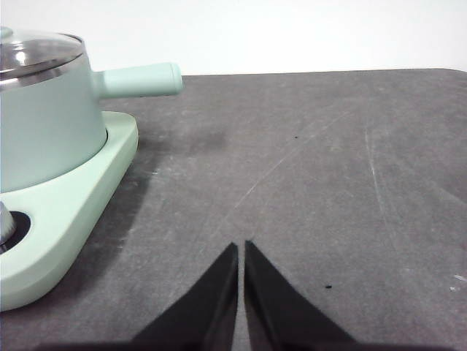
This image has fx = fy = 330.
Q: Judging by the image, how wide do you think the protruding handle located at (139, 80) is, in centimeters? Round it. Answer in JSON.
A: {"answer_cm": 3}
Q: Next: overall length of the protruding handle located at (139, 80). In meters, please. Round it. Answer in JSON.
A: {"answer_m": 0.08}
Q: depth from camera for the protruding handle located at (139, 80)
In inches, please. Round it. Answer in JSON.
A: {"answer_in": 12}
